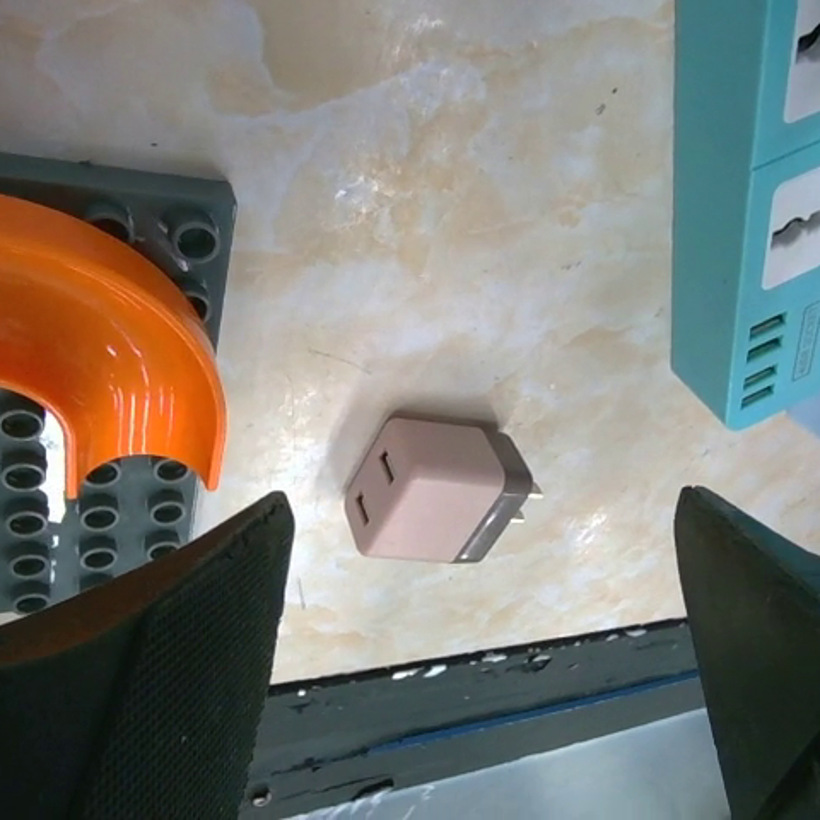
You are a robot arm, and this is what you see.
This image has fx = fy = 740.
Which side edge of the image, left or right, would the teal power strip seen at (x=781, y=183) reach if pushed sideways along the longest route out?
Left.
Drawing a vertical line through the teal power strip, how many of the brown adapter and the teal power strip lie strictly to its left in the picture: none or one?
One.
